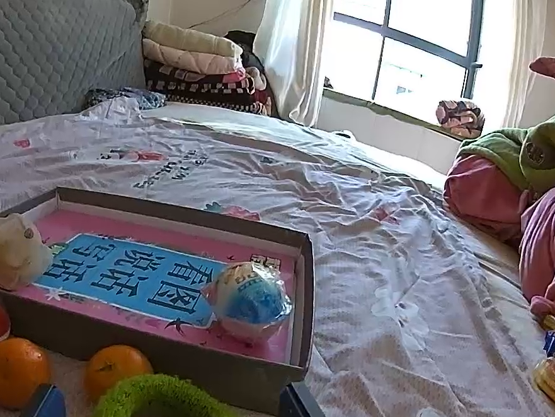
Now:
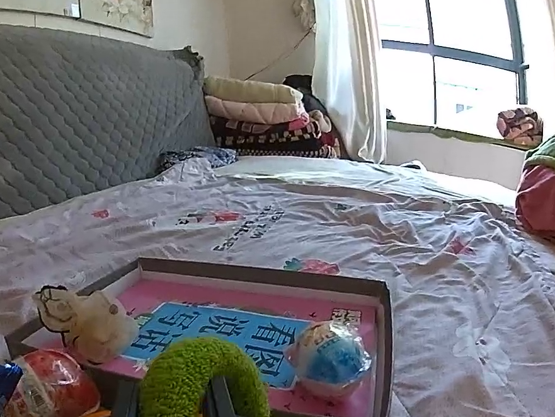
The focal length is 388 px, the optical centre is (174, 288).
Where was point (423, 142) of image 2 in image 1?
[356, 114]
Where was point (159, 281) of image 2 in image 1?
[76, 212]
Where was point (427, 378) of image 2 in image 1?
[345, 332]
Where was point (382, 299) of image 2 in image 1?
[303, 250]
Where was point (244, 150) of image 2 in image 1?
[174, 96]
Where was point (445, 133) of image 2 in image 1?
[382, 110]
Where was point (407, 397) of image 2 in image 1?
[325, 348]
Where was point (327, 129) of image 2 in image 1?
[261, 86]
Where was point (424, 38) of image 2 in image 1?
[379, 19]
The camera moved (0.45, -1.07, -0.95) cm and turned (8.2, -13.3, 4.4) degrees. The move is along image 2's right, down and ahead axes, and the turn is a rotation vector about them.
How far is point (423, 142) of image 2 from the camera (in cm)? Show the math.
Same point in image 1: (356, 114)
Lens distortion: too large to triangulate
Depth by eye ≈ 221.5 cm
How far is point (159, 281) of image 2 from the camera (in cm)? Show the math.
Same point in image 1: (76, 212)
Lens distortion: small
Without the rotation = (76, 212) rotated by (-8.2, 13.3, -4.4) degrees = (166, 274)
Parallax in x = 166 - 159 = 7 px, too small to triangulate
Depth by eye ≈ 48.3 cm
